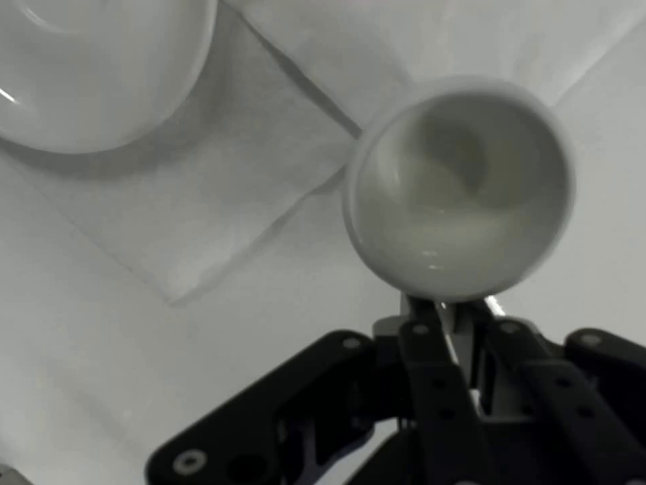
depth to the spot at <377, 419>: 0.124 metres.
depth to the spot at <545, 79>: 0.183 metres.
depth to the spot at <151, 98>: 0.189 metres.
